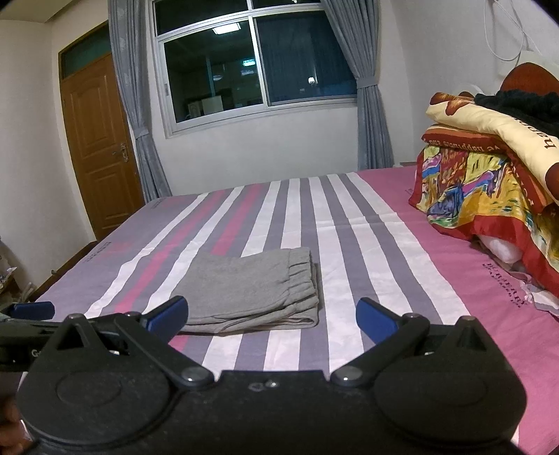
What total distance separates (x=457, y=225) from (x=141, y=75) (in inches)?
93.16

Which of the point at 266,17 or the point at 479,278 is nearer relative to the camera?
the point at 479,278

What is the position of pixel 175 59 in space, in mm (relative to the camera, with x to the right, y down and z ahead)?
(-902, -1580, 1759)

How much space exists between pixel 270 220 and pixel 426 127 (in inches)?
63.98

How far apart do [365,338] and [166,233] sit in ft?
2.73

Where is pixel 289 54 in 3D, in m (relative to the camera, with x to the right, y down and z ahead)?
(0.100, -1.526, 1.755)

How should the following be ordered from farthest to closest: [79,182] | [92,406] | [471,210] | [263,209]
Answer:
[79,182] → [263,209] → [471,210] → [92,406]

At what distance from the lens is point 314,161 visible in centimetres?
208.1

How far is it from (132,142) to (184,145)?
0.52 m

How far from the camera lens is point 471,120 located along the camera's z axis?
49.6 cm

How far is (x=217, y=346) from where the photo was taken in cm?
41.7

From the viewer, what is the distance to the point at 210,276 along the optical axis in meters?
0.58

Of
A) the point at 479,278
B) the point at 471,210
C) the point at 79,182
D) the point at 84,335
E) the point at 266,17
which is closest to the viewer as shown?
the point at 84,335

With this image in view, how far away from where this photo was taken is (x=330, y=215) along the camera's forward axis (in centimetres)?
86.3

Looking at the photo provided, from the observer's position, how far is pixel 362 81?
1.69 meters

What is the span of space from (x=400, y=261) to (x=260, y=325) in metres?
0.35

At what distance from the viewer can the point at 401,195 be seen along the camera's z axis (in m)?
0.94

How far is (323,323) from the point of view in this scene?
433 millimetres

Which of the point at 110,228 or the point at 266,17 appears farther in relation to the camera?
the point at 110,228

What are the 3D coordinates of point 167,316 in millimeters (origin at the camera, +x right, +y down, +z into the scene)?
(-49, 35, 105)

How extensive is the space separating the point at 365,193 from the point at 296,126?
3.956 feet

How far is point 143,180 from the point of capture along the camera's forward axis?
199.5cm

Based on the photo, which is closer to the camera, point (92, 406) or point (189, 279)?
point (92, 406)
